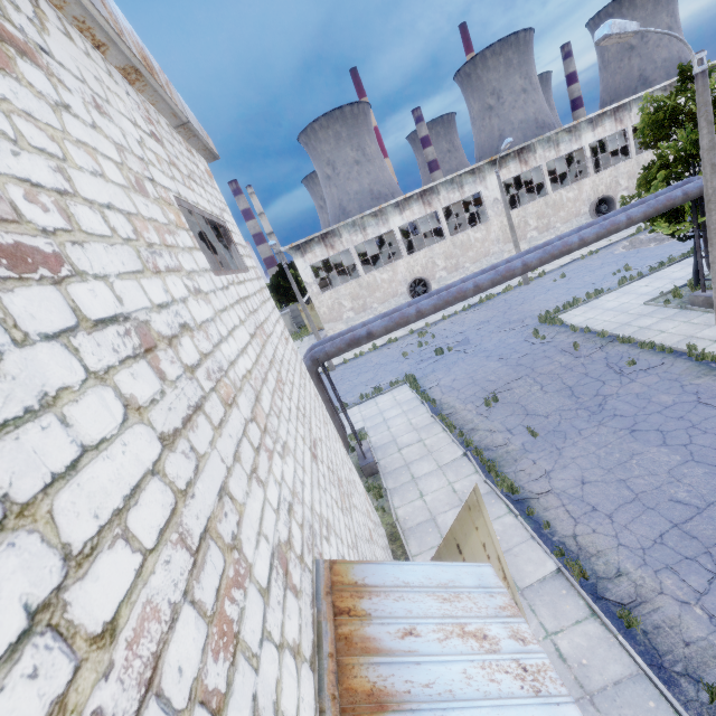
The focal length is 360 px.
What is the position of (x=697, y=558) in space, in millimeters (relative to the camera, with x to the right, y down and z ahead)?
(6709, 3968, 7074)

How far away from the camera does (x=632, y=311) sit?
17500 millimetres

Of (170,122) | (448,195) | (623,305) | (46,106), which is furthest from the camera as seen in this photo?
(448,195)

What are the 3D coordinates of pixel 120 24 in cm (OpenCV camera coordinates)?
(-271, -381, 409)

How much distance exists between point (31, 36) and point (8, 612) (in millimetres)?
3669

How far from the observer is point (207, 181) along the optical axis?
7.05 metres

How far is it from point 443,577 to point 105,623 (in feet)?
10.7

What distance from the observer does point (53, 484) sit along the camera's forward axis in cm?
128

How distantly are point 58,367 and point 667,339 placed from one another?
1863cm

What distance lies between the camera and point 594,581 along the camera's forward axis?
7.46m

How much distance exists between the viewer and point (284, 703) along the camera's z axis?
6.80 ft

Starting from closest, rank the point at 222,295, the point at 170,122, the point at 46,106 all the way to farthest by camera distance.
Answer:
the point at 46,106
the point at 222,295
the point at 170,122

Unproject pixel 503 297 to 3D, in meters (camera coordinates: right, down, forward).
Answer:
(11.42, -4.77, 28.00)

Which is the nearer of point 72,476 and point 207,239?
point 72,476

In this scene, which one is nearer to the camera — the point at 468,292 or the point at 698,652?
the point at 698,652

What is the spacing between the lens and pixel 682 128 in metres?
14.6

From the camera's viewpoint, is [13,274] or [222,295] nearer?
[13,274]

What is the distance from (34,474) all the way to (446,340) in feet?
78.5

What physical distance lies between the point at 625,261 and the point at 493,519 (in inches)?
921

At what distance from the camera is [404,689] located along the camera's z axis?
103 inches

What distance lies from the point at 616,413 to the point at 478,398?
203 inches

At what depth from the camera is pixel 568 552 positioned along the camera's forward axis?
821 cm

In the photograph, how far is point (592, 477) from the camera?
9.80 metres
